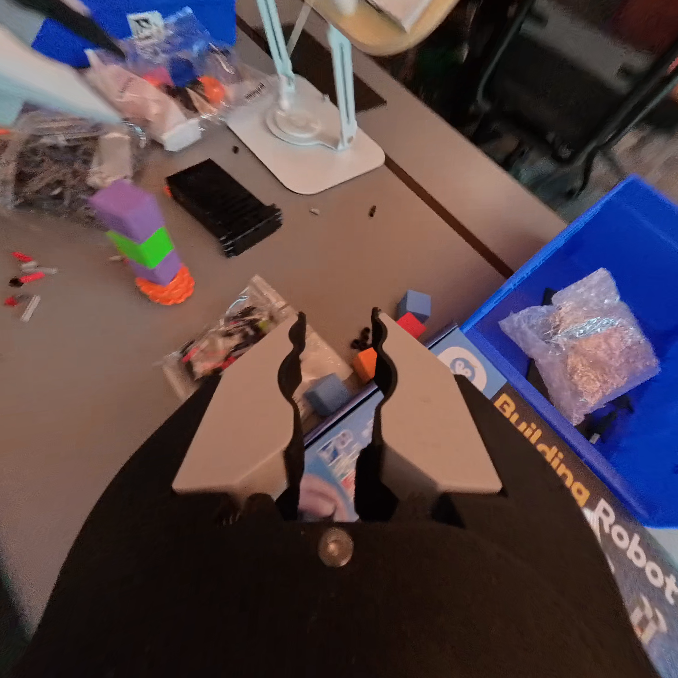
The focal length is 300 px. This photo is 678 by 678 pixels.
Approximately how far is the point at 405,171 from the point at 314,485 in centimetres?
42.5

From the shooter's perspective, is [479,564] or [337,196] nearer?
[479,564]

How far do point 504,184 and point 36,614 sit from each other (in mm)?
661

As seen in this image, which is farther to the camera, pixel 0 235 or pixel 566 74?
pixel 566 74

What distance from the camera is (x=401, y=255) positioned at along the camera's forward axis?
1.169ft

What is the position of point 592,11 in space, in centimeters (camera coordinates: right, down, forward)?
(72.6, -93.5, 85.6)

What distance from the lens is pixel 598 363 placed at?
0.904ft

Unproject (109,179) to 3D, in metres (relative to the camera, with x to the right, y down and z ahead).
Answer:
(-0.230, -0.160, 0.299)

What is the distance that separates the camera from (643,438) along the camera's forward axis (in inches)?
11.16

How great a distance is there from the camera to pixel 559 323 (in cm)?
27.9

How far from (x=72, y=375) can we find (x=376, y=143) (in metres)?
0.458

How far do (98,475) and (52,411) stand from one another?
0.062 m

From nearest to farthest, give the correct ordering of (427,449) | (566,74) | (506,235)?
(427,449)
(506,235)
(566,74)

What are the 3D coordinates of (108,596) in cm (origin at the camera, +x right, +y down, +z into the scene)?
(-3.6, 4.1, 4.6)

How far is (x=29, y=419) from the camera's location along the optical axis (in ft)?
0.716

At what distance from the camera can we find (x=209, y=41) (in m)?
0.401

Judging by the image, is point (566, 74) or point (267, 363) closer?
point (267, 363)

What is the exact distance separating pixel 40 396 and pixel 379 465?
28.3cm

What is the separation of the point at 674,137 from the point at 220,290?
3.942 metres

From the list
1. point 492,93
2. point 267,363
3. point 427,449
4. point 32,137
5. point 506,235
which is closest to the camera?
point 427,449

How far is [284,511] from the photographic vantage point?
0.174 meters

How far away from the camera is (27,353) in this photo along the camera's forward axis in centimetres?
23.7

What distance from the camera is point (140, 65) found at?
1.254 ft
